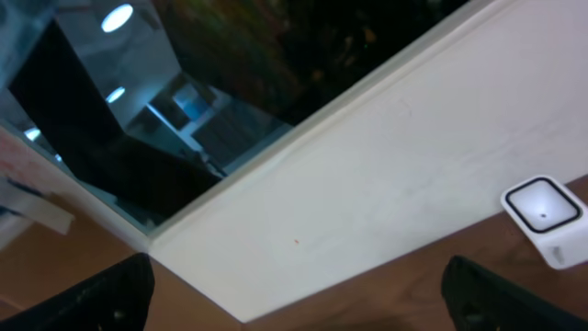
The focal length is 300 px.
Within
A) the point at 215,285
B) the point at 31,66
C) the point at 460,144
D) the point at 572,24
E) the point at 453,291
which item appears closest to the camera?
the point at 453,291

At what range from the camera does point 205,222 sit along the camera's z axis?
2.281 feet

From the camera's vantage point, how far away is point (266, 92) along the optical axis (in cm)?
55.5

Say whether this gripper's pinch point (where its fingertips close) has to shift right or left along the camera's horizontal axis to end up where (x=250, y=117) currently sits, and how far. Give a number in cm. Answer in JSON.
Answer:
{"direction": "left", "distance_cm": 8.8}

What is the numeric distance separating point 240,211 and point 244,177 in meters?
0.090

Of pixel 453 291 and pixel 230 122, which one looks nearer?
pixel 453 291

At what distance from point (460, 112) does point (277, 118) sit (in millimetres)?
322

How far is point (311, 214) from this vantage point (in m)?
0.646

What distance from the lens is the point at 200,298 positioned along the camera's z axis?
832 mm

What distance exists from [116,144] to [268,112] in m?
0.360

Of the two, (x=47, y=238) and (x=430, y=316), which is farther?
(x=47, y=238)

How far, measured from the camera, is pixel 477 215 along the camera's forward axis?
0.598 m

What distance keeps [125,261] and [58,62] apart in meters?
0.674

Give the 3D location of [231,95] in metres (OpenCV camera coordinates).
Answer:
(-0.121, -0.135, 0.566)

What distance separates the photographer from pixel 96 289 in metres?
0.073

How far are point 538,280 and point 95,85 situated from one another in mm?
861

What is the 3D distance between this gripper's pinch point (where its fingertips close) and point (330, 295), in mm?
697

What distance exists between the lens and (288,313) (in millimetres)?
774

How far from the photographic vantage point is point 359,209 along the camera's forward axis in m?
0.623

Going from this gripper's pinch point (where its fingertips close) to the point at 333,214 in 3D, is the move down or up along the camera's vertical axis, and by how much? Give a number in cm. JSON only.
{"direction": "down", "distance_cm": 7.0}

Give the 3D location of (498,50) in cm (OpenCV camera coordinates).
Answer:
(30.2, -17.3, 44.0)

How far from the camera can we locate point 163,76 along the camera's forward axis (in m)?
0.561

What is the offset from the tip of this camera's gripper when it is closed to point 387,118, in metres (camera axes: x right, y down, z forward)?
(0.158, -0.117, 0.420)

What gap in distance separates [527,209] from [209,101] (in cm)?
58.6

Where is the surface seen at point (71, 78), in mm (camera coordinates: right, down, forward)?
(-445, -173, 584)

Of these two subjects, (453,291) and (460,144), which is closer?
(453,291)

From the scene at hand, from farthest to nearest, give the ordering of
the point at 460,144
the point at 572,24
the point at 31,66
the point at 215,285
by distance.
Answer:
the point at 215,285
the point at 31,66
the point at 460,144
the point at 572,24
